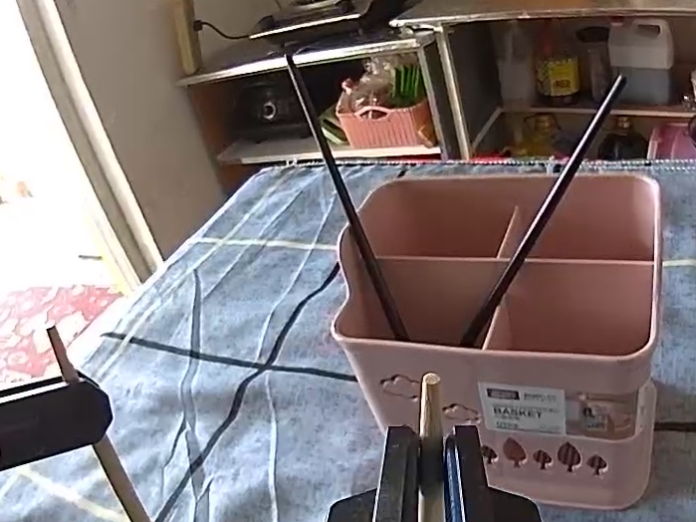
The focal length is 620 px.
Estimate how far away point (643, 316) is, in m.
0.266
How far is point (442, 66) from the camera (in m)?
1.271
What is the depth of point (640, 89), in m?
1.418
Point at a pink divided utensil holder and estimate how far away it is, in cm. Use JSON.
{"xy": [558, 390], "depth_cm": 25.5}
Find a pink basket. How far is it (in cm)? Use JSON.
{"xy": [369, 129], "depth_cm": 140.6}
